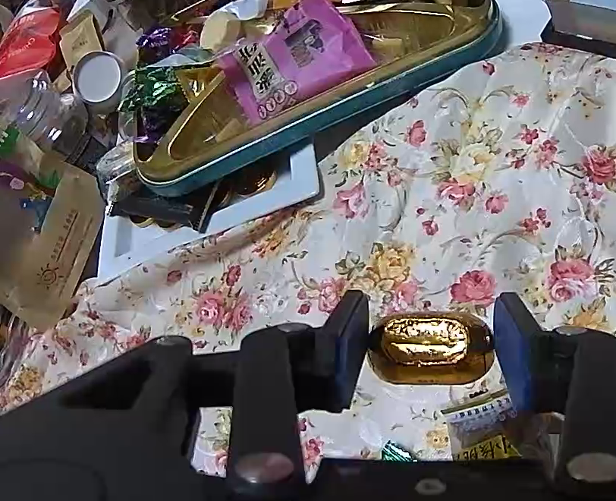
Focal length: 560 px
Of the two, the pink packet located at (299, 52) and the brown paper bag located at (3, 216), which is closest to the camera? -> the pink packet
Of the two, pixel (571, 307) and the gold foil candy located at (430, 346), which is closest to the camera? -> the gold foil candy located at (430, 346)
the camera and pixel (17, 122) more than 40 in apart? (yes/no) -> no
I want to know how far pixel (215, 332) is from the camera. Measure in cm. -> 39.7 cm
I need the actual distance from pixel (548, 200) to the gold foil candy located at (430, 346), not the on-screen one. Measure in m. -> 0.205 m
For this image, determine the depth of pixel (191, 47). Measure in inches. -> 16.9 in
